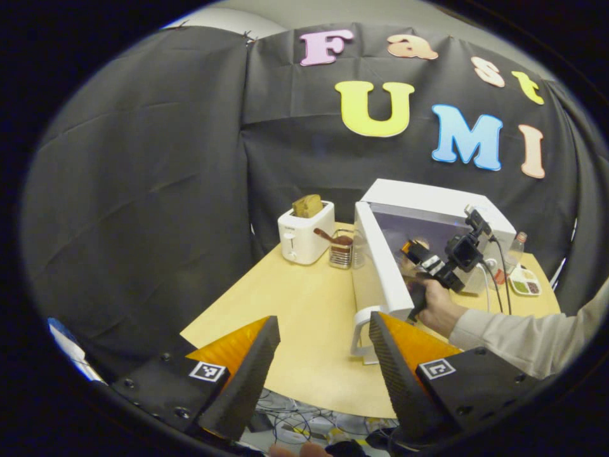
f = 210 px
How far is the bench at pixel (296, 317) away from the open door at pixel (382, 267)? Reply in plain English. From the bench at pixel (296, 317) to the open door at pixel (382, 267) it is 12.2 inches.
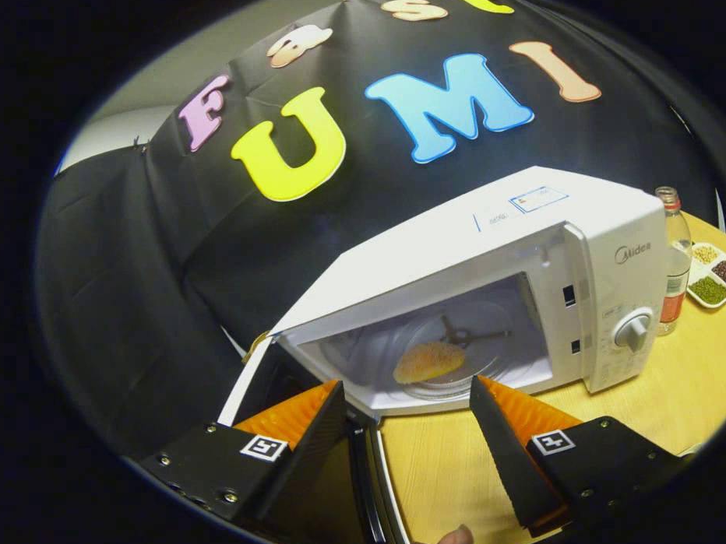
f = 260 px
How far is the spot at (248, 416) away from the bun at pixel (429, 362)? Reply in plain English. From the spot at (248, 416) to the bun at pixel (429, 362) it is 10.8 inches.
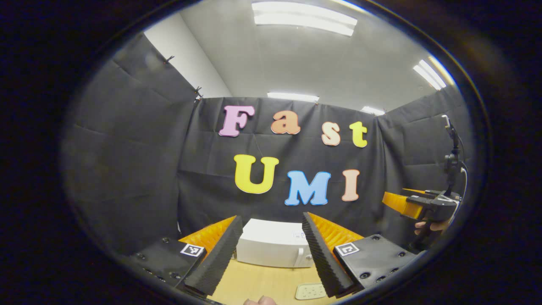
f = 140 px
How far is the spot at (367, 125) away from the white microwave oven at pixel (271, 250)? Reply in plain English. From the spot at (367, 125) to the white microwave oven at pixel (271, 250) it is 62.9 inches.
